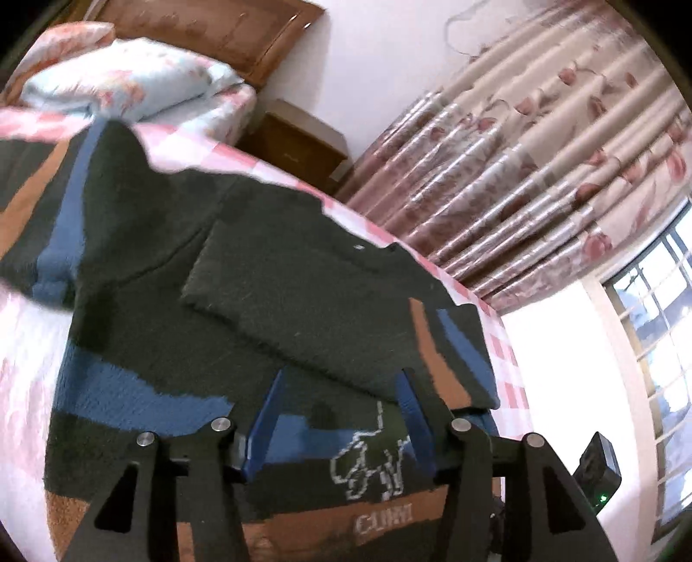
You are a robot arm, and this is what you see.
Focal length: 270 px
In this photo, of the spot at (552, 434) and the white dog motif at (372, 463), the more distant one is the spot at (552, 434).
In this image, the spot at (458, 333) is behind the spot at (271, 199) by roughly 0.072 metres.
Relative to the spot at (358, 362), the spot at (483, 405) is further back by 0.042 metres.
Ranking the spot at (286, 91) and the spot at (297, 199) by depth, the farther comes out as the spot at (286, 91).
The distance separating the spot at (286, 91) and the white dog motif at (372, 463) is roughly 1.723 metres.
